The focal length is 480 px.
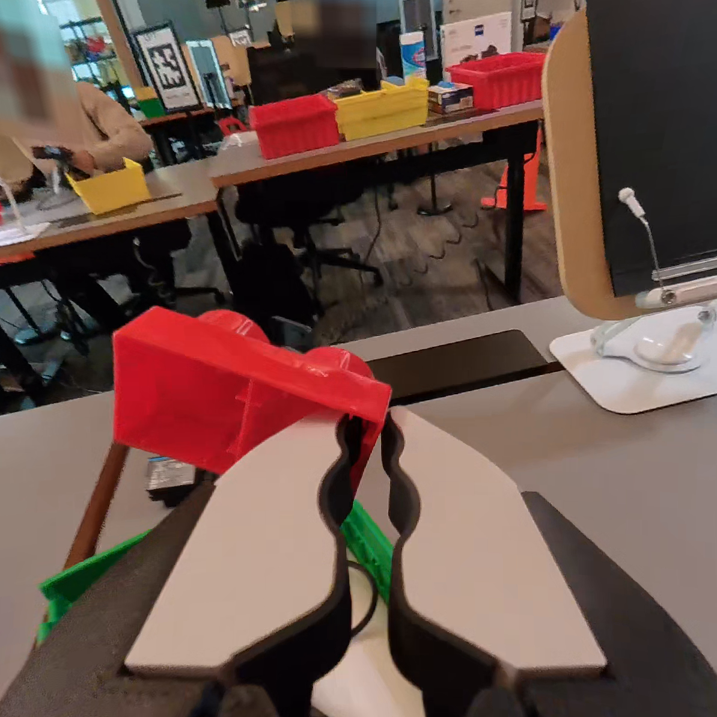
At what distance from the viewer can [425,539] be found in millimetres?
79

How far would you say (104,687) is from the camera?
0.056 meters

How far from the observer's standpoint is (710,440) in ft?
1.468

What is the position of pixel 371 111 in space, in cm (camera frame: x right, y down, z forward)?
(4.8, -74.9, 168.3)

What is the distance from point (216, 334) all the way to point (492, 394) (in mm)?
487

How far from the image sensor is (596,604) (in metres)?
0.065

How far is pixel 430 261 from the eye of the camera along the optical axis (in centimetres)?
282.2

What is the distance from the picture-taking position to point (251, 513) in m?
0.086

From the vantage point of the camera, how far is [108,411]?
0.677 m

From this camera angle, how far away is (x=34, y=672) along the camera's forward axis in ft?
0.193

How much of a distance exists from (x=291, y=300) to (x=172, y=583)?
7.227 feet

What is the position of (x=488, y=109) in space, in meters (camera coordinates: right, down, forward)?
(0.441, -0.802, 1.766)

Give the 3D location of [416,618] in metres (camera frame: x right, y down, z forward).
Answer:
(0.008, 0.038, 0.064)

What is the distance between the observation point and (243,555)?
0.077 meters
